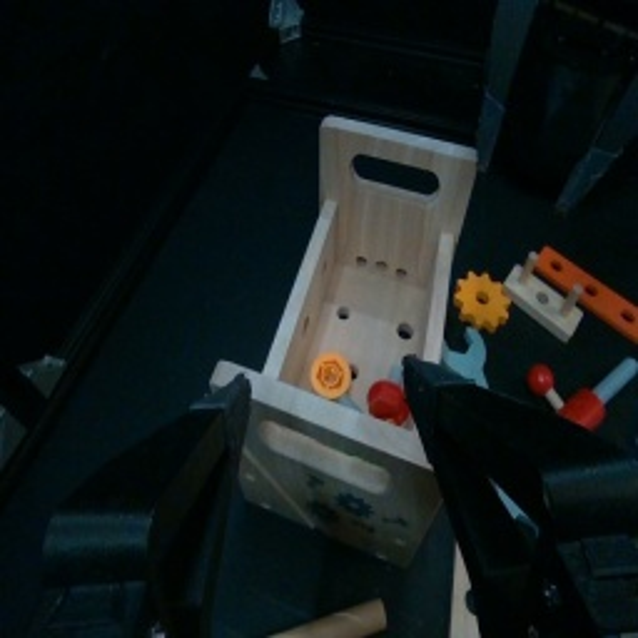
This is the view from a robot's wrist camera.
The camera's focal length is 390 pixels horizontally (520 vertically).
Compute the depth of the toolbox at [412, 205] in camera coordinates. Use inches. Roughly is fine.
14 in.
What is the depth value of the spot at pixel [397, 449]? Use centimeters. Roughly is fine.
19 cm.
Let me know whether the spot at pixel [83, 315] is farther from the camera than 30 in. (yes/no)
No.
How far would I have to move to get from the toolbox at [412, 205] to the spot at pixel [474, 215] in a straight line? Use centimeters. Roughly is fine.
16 cm.
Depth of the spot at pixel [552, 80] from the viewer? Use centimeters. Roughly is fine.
43 cm.
